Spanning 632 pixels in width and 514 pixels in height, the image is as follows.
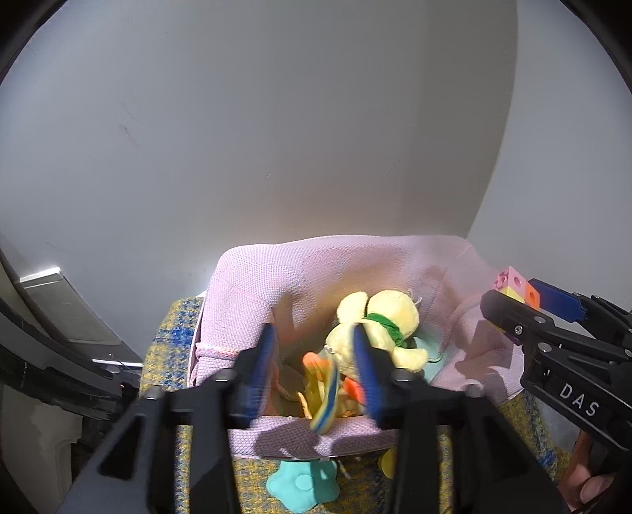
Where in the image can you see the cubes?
(516, 287)

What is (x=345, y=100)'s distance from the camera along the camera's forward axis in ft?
0.791

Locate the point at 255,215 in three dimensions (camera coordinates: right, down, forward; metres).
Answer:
(-0.085, -0.072, 0.336)

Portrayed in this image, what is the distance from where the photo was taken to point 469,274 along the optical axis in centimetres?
22.4

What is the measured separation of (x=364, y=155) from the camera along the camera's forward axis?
0.296m

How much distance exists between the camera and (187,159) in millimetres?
259

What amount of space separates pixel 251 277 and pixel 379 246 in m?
0.135

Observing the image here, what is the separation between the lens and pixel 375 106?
24.9 cm

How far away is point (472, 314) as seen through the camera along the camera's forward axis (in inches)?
7.87

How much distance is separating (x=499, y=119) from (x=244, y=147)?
15.64 inches

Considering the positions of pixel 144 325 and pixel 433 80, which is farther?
pixel 144 325

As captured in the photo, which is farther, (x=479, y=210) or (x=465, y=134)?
(x=479, y=210)

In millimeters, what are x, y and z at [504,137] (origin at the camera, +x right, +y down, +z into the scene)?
(318, -216, 270)

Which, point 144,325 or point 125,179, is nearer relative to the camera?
point 125,179

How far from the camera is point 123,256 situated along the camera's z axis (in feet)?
1.091

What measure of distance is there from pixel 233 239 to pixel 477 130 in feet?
1.387

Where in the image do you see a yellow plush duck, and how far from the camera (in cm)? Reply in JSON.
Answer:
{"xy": [379, 324], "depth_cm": 22.9}

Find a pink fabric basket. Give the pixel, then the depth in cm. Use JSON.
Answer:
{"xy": [253, 301], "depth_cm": 20.6}

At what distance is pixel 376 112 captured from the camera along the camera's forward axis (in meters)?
0.254

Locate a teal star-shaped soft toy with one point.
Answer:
(302,484)

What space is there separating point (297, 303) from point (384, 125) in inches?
9.69
